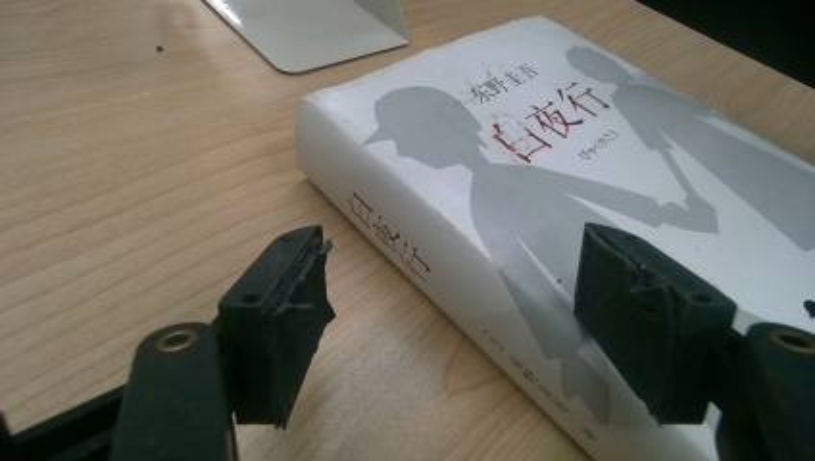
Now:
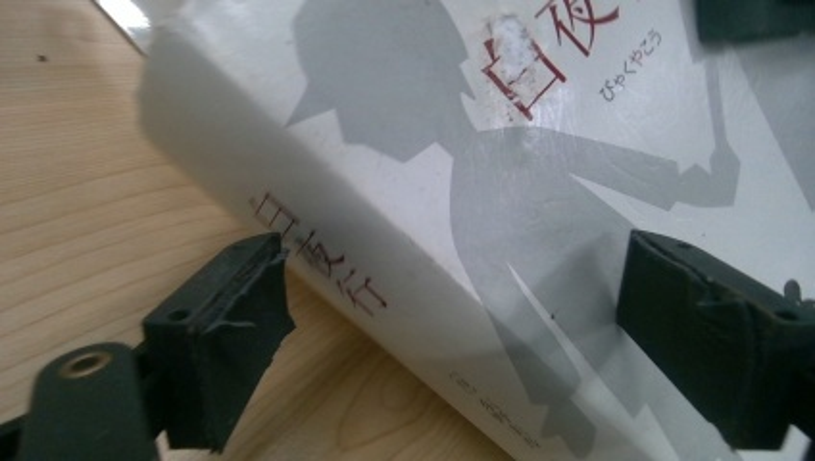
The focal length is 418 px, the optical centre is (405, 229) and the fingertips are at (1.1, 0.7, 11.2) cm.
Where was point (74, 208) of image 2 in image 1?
[196, 176]
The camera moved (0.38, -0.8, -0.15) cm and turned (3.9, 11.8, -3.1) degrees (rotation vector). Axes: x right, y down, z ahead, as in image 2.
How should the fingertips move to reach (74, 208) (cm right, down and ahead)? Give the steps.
Same point in image 1: (196, 176)
Lens distortion: small
Corrected for the turn = (196, 176) rotated by (-3.9, -11.8, 3.1) degrees = (80, 184)
Disparity in y = 184 - 208 = -24 px
Pixels from centre = 184 - 229 = -45 px
Depth = (focal length * move down - pixels from centre * move ahead) / disparity = (418 * (-0.8) - (-45) * (-0.15)) / (-24) = (-334.4 - 6.75) / (-24) = -341.15 / (-24) = 14.2 cm
Right of the camera: about -11.4 cm
Down from the camera: about -0.7 cm
Offset = (right, down, depth) - fingertips = (-11.4, -0.7, 14.2) - (1.1, 0.7, 11.2) = (-12.5, -1.4, 3.0) cm
Between the fingers? no
